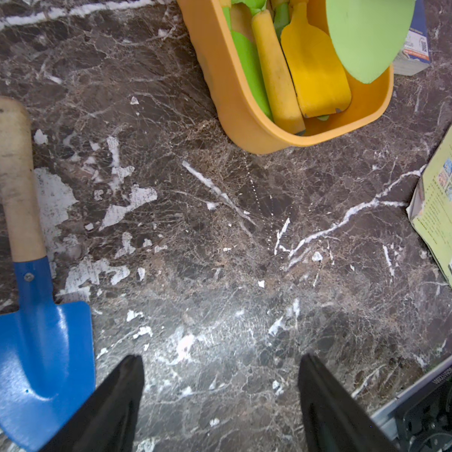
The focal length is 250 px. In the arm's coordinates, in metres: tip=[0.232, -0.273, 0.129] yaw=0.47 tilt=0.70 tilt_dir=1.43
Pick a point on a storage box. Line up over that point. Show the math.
Storage box: at (257, 135)
Going straight down, the gripper lands at: (155, 305)
Offset right in the image ≈ 0.062 m
Offset up in the image ≈ 0.121 m
Image right, in the arm's axes = (cos(yaw), sin(yaw)) = (cos(0.47), sin(0.47)) = (0.892, 0.453)
Image up, in the arm's axes = (-sin(yaw), cos(yaw)) = (-0.453, 0.892)
Move = offset right × image right + offset up × image up = 0.062 × (0.892, 0.453) + 0.121 × (-0.453, 0.892) = (0.000, 0.136) m
New position = tip + move = (0.232, -0.273) + (0.000, 0.136) = (0.232, -0.137) m
Length of the move = √(0.000² + 0.136²) = 0.136 m
Already lined up (within 0.02 m)? 0.136 ≥ 0.02, so no
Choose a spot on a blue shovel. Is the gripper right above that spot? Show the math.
Blue shovel: at (38, 341)
Going straight down, the gripper lands at: (155, 305)
Offset right in the image ≈ -0.075 m
Offset up in the image ≈ -0.013 m
Image right, in the arm's axes = (cos(yaw), sin(yaw)) = (cos(0.47), sin(0.47)) = (0.892, 0.453)
Image up, in the arm's axes = (-sin(yaw), cos(yaw)) = (-0.453, 0.892)
Move = offset right × image right + offset up × image up = -0.075 × (0.892, 0.453) + (-0.013) × (-0.453, 0.892) = (-0.061, -0.046) m
New position = tip + move = (0.232, -0.273) + (-0.061, -0.046) = (0.171, -0.319) m
Length of the move = √((-0.061)² + (-0.046)²) = 0.076 m
Lined up (within 0.02 m)? 0.076 ≥ 0.02, so no
